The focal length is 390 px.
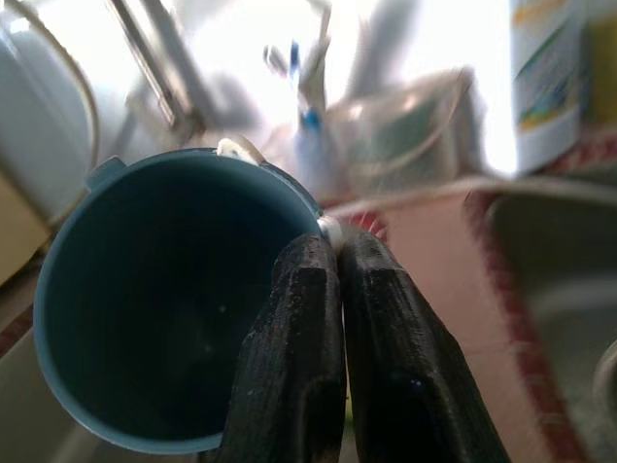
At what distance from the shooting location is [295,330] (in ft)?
0.198

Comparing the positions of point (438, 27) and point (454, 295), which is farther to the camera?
point (438, 27)

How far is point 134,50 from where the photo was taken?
39.2cm

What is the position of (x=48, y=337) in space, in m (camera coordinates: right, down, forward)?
(-0.063, 0.025, 0.094)

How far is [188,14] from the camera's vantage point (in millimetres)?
396

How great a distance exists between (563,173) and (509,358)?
20.9 centimetres

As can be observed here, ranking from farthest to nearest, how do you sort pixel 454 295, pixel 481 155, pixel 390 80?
pixel 390 80
pixel 481 155
pixel 454 295

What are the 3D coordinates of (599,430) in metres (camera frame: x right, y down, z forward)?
(0.184, 0.126, 0.248)

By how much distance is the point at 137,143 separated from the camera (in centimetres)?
48.4

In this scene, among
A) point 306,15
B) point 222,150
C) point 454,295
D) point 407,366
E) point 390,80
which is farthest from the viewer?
point 390,80

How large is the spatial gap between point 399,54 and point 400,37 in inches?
0.63

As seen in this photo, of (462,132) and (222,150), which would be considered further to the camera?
(462,132)

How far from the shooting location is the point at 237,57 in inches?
16.25

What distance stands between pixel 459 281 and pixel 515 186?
0.125 metres

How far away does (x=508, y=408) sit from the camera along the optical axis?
184mm

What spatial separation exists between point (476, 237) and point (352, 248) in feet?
0.770

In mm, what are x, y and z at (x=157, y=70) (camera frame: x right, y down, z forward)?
(-159, -171, 411)

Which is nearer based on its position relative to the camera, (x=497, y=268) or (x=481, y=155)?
(x=497, y=268)

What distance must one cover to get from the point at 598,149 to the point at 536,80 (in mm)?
99

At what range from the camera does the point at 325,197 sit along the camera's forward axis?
411 millimetres

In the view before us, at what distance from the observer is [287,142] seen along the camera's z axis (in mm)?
390

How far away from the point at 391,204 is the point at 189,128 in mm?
235

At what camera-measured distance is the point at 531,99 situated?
0.302 m
